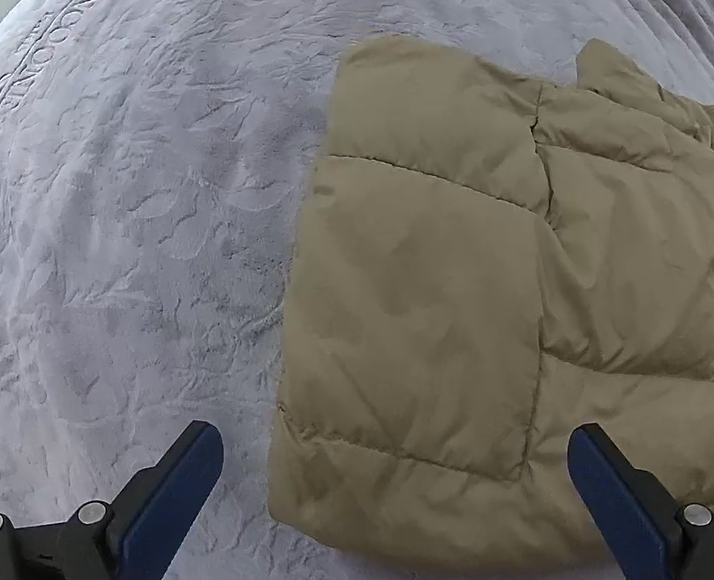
Q1. What's the distance from my viewpoint to the spot at (304, 125)?
A1. 278mm

Q2. how far away is the spot at (185, 413) from the camera in this shot
A2. 219mm

Q3. Checking: how far is the spot at (318, 436) from my camera right now?
A3. 172mm

Q4. Please tell me the depth of the spot at (561, 388) as seen from the camera.
A4. 169mm

Q5. Which is farther away in this picture, the spot at (322, 114) or the spot at (525, 313)?
A5. the spot at (322, 114)

Q6. the depth at the spot at (281, 423)?
A6. 175mm

Q7. distance from the spot at (304, 125) to the spot at (561, 388)?
A7. 235mm

